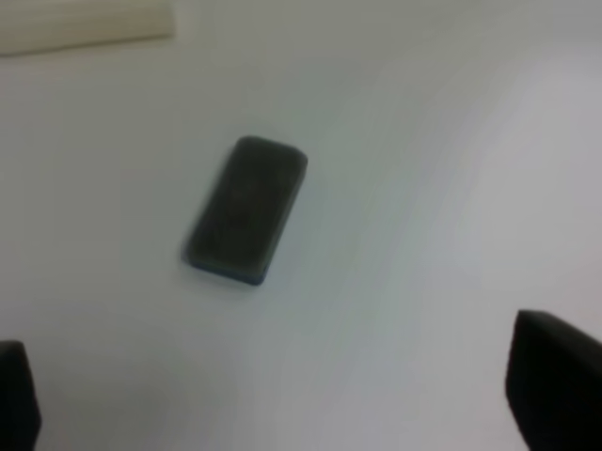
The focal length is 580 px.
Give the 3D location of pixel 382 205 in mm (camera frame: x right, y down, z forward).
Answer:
(54, -23, 412)

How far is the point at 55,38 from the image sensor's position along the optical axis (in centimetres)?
46.2

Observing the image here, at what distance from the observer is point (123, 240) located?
0.400 m

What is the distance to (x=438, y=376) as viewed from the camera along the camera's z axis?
354 mm

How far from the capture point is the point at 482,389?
351 mm

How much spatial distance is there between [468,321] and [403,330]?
0.043 metres

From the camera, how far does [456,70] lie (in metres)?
0.475

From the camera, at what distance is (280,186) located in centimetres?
40.7

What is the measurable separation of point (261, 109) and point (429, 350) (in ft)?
0.733

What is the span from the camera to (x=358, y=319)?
0.372 m

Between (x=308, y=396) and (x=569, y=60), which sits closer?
(x=308, y=396)

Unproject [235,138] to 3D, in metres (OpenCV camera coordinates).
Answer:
(-0.054, -0.075, 0.437)

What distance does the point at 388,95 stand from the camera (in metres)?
0.461

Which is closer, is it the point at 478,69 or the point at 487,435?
the point at 487,435

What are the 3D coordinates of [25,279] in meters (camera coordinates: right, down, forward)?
(-0.185, 0.028, 0.384)

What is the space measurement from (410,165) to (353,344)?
0.145 metres

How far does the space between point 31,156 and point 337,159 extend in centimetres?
22.7

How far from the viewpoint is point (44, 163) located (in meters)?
0.429

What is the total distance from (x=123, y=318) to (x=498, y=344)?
0.238 meters

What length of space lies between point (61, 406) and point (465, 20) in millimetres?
433

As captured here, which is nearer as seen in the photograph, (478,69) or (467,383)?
(467,383)
